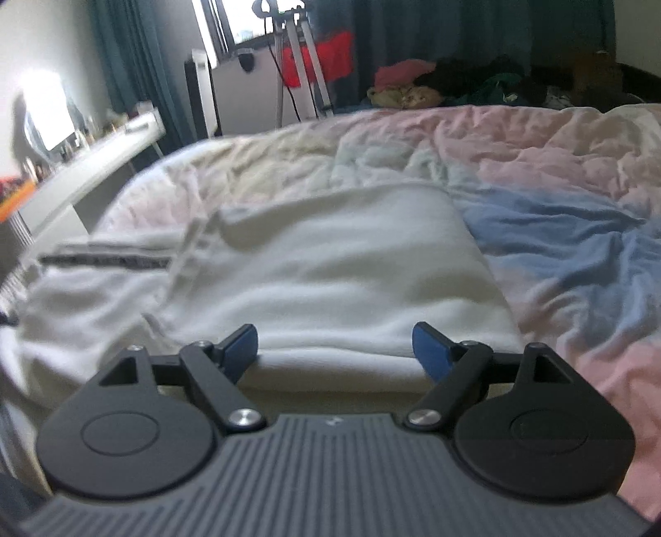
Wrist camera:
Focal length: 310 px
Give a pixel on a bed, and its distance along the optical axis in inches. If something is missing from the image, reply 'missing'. x=537, y=174, 14.1 inches
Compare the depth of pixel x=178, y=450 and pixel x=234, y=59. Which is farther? Pixel x=234, y=59.
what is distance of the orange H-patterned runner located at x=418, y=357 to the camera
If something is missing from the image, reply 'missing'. missing
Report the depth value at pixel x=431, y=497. Around 1.4 inches.
